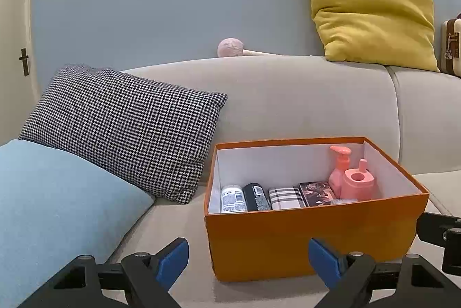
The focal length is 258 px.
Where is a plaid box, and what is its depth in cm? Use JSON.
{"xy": [285, 198], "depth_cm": 45.8}
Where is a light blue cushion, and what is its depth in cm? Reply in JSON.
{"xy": [39, 226], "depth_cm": 27.3}
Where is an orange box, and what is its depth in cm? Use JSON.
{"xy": [281, 243], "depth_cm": 29.5}
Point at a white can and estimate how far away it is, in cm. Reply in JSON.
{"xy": [233, 199], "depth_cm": 45.7}
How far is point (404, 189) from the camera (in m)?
0.339
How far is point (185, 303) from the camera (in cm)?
30.4
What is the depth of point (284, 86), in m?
0.574
